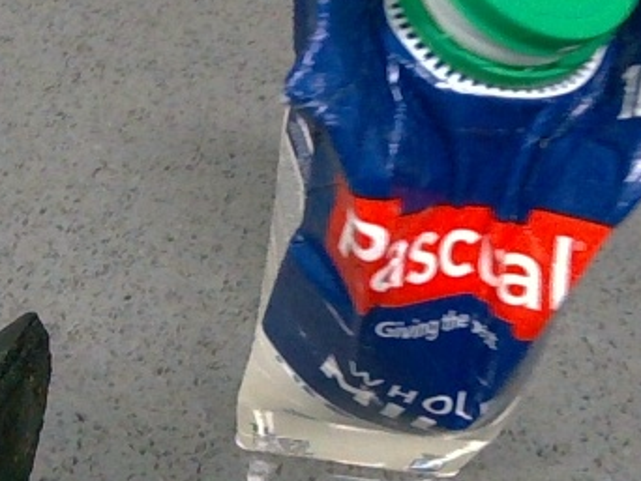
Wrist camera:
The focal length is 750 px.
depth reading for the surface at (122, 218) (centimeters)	29.2
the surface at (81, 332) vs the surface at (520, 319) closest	surface at (520, 319)
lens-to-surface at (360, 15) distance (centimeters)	9.3
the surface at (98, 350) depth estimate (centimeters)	26.3
